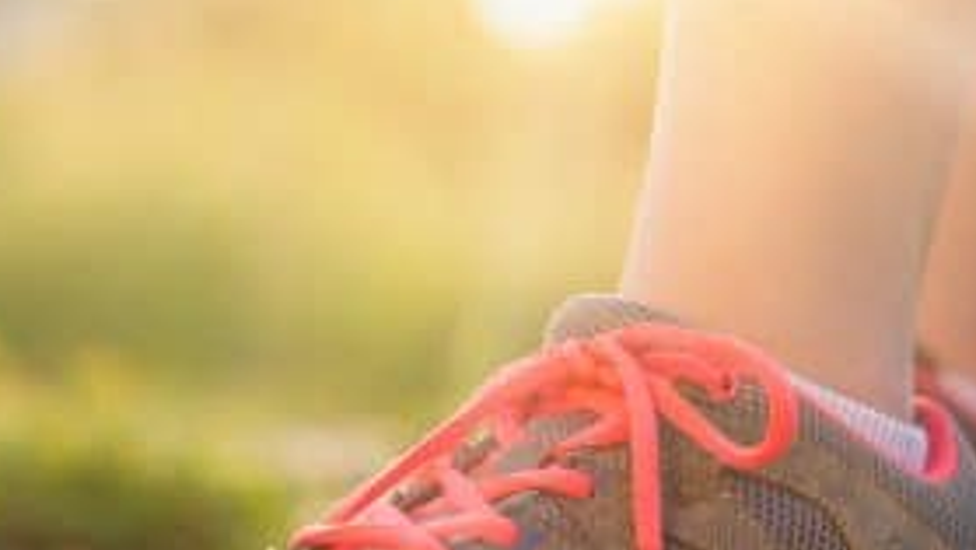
(1) Tell me the distance from the camera to the pink shoelace near [554, 390].
Solution: roughly 37.2 inches
(2) How far does the camera sit from the spot at [746, 520]?
Solution: roughly 36.5 inches
(3) What is the distance between the camera and the spot at [778, 134]?
Solution: roughly 37.2 inches
(4) What's the camera depth reading for the spot at [739, 394]?
Solution: roughly 36.6 inches
(5) I want to know how far the spot at [767, 120] is from the camera.
Solution: roughly 37.2 inches
